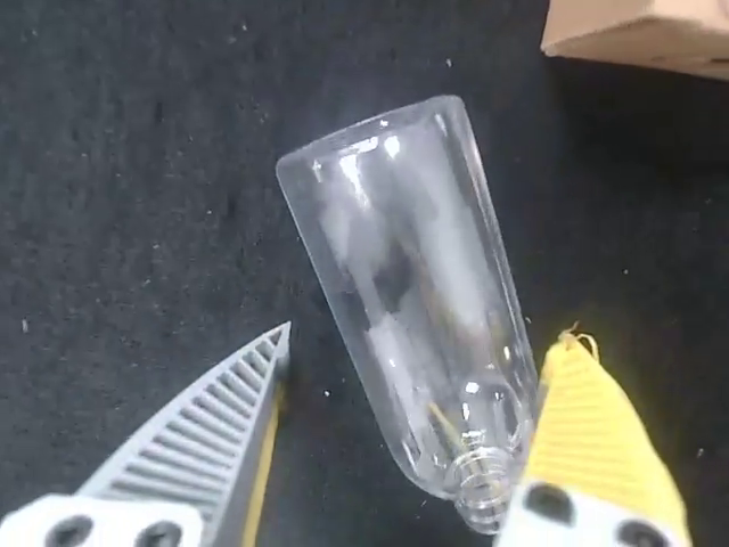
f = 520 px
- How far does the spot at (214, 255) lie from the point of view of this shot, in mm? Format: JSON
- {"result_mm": 143}
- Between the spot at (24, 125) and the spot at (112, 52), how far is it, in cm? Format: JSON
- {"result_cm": 3.0}
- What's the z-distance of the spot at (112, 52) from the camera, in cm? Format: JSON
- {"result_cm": 12.9}
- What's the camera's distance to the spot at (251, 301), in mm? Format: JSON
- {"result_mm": 147}
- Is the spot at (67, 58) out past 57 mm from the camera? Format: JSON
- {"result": true}
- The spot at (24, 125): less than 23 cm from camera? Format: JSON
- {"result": true}
